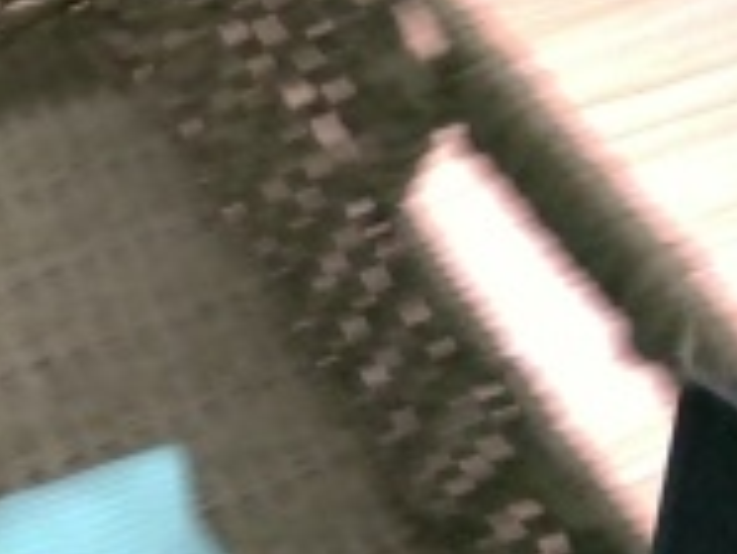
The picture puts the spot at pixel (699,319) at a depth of 16.1cm.
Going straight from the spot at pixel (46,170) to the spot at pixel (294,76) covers 9.2cm.
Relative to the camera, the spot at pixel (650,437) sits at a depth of 29.1cm.
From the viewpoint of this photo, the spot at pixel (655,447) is 29.0cm away.
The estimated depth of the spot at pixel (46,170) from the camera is 28.9cm.
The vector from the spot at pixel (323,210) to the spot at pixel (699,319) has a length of 10.0cm.
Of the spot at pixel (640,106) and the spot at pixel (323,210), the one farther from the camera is the spot at pixel (640,106).
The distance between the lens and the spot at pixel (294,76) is 23.2cm.
